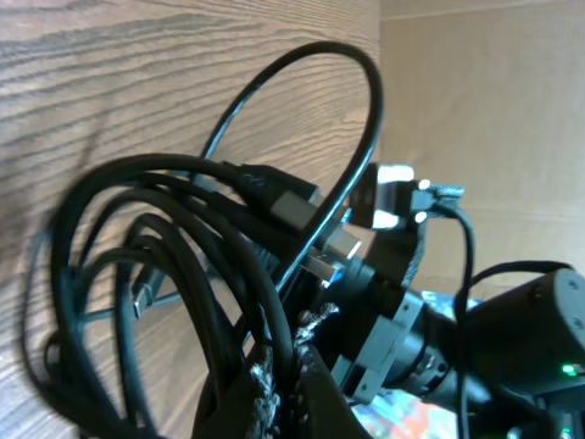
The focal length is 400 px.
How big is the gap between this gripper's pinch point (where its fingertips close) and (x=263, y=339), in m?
0.008

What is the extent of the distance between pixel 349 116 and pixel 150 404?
509 mm

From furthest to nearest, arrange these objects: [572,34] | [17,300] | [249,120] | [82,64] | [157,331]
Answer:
[572,34], [249,120], [157,331], [82,64], [17,300]

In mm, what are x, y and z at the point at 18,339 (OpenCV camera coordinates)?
(-135, 59, 193)

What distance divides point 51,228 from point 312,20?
0.401 meters

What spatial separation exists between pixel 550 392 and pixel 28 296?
28.7 cm

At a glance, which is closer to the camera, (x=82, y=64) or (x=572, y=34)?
(x=82, y=64)

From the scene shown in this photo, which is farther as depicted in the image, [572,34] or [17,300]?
[572,34]

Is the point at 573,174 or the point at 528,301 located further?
the point at 573,174

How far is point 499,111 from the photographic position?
754 millimetres

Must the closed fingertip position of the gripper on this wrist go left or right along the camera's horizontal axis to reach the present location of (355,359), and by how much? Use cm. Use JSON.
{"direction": "right", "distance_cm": 3.3}

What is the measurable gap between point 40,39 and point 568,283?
11.97 inches

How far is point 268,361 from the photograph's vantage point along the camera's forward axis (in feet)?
0.261

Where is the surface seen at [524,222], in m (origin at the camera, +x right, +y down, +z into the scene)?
(0.473, 0.006, 0.804)

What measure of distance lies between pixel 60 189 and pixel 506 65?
2.559 feet

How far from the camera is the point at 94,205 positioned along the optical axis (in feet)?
0.745

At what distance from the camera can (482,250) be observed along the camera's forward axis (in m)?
0.854

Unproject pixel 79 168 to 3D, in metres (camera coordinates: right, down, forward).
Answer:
(-0.117, -0.028, 0.216)

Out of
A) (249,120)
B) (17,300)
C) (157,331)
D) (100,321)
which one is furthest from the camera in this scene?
(249,120)

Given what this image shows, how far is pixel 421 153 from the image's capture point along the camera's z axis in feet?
2.736

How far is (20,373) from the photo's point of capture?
0.640 ft

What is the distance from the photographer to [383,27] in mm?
782

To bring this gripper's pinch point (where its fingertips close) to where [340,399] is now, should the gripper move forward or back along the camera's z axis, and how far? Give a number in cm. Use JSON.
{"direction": "back", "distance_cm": 3.0}

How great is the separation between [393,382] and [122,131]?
22.2 centimetres

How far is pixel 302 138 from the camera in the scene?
484 mm

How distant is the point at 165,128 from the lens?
27.2cm

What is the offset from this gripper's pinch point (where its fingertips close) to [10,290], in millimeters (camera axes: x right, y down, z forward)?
(-134, 0, 92)
